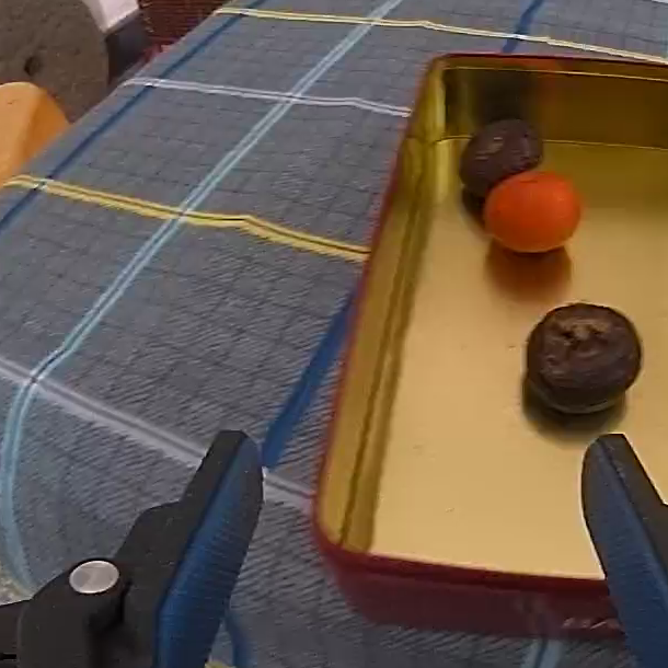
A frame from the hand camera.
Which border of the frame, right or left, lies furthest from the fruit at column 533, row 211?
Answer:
Left
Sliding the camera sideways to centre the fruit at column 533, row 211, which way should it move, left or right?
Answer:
Right
